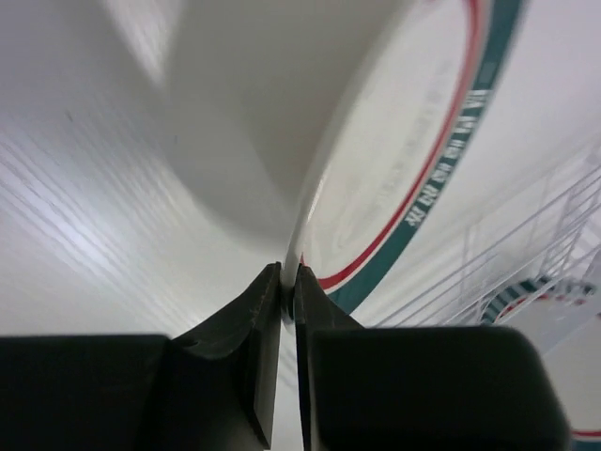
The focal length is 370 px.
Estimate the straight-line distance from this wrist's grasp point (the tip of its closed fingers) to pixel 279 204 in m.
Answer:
0.07

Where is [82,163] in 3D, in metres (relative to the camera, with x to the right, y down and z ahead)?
(-0.091, -0.026, 0.150)

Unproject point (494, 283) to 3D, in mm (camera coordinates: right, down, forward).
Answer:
(248, 75, 476)

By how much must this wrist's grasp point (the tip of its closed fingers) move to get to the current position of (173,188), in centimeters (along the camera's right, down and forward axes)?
(-5.6, -3.7, 2.7)

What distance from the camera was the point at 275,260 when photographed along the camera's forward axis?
0.781 feet

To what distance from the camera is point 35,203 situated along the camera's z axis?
0.491ft

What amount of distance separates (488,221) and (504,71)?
16.3cm

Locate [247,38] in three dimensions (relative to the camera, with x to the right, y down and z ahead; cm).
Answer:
(-2.4, -7.9, 15.5)

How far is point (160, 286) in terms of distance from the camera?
206mm

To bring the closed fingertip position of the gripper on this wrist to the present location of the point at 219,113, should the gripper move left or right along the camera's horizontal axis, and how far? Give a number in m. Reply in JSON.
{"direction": "left", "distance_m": 0.032}

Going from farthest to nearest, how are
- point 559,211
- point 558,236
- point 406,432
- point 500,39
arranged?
point 558,236 → point 559,211 → point 500,39 → point 406,432

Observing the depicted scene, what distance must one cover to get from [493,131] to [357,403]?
30.1cm

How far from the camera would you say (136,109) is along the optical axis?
0.488 ft

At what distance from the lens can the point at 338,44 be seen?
0.579 feet

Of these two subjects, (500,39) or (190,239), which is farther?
(500,39)

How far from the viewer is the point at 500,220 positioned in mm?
377

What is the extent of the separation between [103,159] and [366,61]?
0.437 feet

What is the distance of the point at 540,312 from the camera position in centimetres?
48.7

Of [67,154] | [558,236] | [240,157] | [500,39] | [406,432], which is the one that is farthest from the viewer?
[558,236]

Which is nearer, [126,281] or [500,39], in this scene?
[126,281]

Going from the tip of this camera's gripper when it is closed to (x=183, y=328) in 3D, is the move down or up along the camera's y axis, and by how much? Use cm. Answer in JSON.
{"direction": "down", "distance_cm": 4.6}

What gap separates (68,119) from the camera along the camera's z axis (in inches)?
5.48

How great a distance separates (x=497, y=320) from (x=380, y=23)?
443 mm

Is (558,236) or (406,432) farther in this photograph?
(558,236)

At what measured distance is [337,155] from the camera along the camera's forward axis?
0.20 meters

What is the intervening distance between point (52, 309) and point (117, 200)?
0.07 metres

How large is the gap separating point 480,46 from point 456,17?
0.102ft
